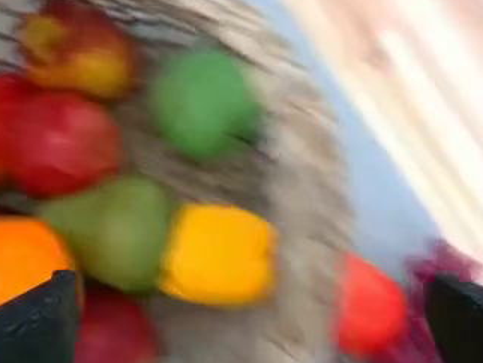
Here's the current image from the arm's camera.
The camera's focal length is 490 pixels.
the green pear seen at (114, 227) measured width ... 8.9 cm
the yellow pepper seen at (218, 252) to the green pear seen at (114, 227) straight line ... 6.8 cm
